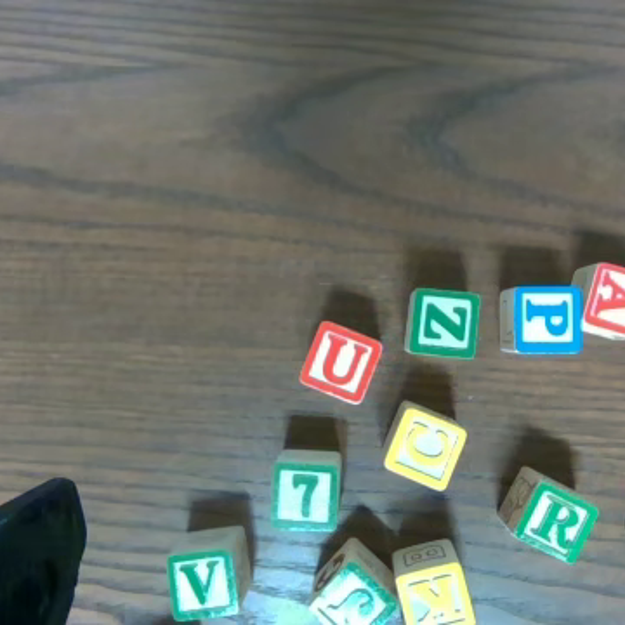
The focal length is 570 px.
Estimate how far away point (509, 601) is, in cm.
27.9
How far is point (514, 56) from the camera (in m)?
0.291
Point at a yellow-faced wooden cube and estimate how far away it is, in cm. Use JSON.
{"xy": [426, 440], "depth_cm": 25.4}
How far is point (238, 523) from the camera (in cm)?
28.4
